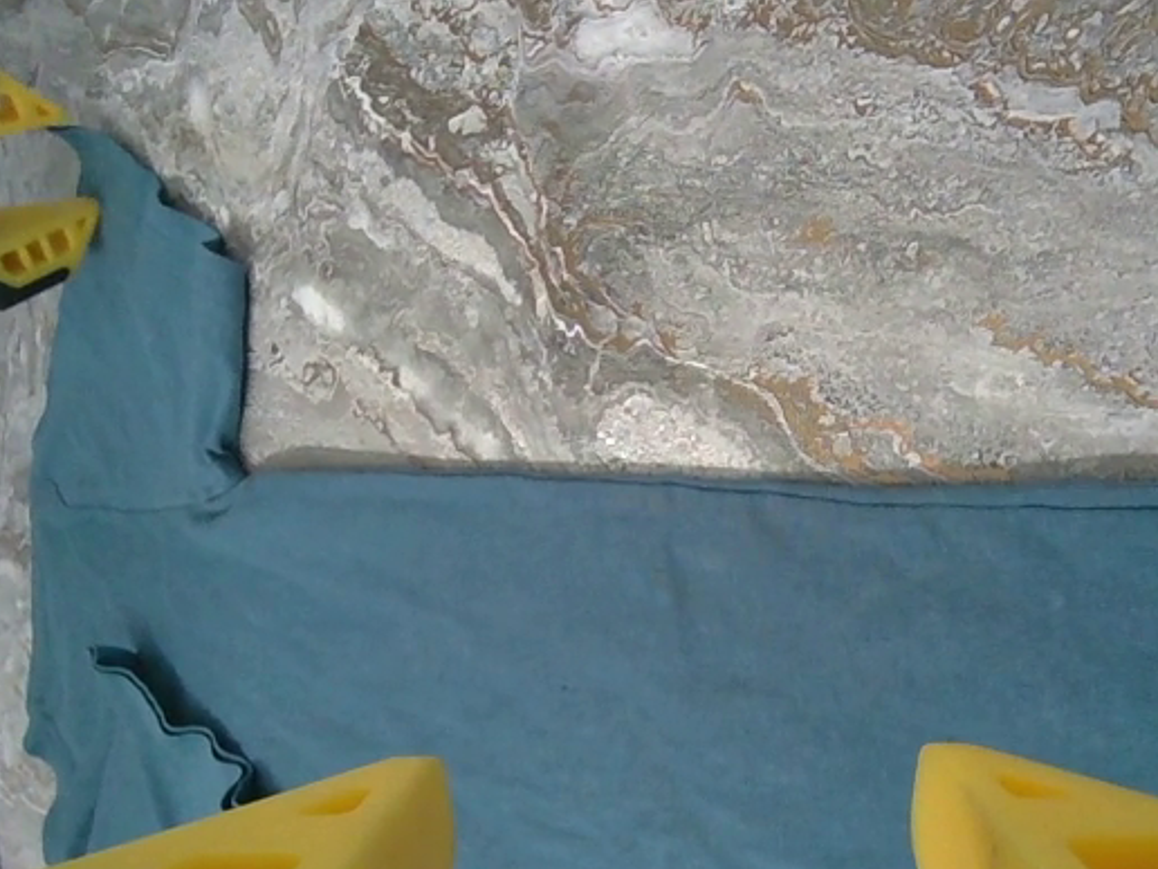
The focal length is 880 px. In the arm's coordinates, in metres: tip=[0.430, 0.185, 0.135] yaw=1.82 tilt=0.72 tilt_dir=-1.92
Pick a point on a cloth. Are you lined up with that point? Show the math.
Cloth: at (676, 683)
Spot straight below the gripper: (999, 589)
Offset right in the picture ≈ -0.086 m
Offset up in the picture ≈ -0.036 m
Picture right, in the arm's axes = (cos(yaw), sin(yaw)) = (cos(1.82), sin(1.82)) = (-0.247, 0.969)
Picture up, in the arm's axes = (-sin(yaw), cos(yaw)) = (-0.969, -0.247)
Move = offset right × picture right + offset up × picture up = -0.086 × (-0.247, 0.969) + (-0.036) × (-0.969, -0.247) = (0.056, -0.074) m
Goal = tip + move = (0.430, 0.185) + (0.056, -0.074) = (0.486, 0.111) m
Distance to move = √(0.056² + (-0.074)²) = 0.093 m
Lined up (within 0.02 m)? 0.093 ≥ 0.02, so no
